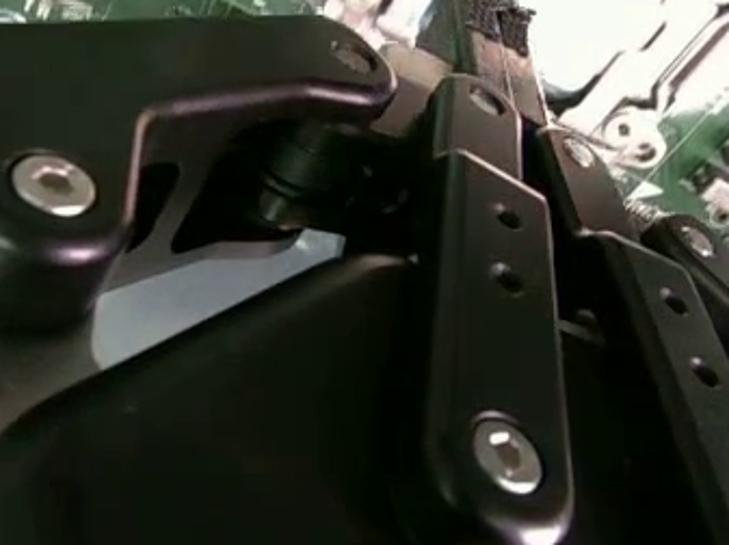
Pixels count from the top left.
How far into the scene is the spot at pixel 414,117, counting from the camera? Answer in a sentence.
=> From where the picture was taken, the spot at pixel 414,117 is about 123 mm away.
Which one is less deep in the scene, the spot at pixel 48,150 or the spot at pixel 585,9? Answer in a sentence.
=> Of the spot at pixel 48,150 and the spot at pixel 585,9, the lower depth value goes to the spot at pixel 48,150.
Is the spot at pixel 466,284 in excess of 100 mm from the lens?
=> No.
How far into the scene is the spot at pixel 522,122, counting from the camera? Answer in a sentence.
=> Relative to the camera, the spot at pixel 522,122 sits at a depth of 134 mm.
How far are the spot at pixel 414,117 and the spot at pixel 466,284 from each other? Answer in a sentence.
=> Between the spot at pixel 414,117 and the spot at pixel 466,284, the distance is 46 mm.
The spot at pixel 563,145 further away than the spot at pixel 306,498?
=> Yes.
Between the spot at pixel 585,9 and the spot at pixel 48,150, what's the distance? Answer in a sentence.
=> A string stretched from the spot at pixel 585,9 to the spot at pixel 48,150 would measure 132 mm.
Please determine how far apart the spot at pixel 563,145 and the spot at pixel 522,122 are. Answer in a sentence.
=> The 3D distance between the spot at pixel 563,145 and the spot at pixel 522,122 comes to 8 mm.
